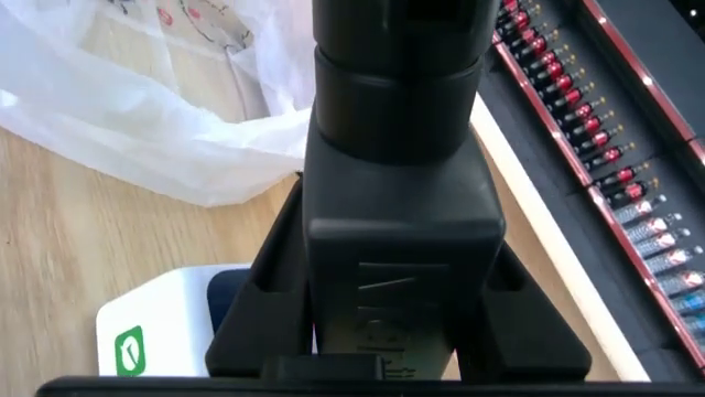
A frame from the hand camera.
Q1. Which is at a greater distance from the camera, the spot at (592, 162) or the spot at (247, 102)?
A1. the spot at (592, 162)

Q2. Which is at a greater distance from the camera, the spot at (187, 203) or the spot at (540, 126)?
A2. the spot at (540, 126)

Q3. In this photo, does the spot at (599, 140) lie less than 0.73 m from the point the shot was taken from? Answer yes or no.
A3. no

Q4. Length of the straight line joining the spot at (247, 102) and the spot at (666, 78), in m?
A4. 1.74 m

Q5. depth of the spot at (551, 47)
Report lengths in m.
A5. 1.55 m

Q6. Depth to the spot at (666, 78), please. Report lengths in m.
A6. 1.39 m

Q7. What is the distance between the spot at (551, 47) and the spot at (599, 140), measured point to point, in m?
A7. 0.45 m

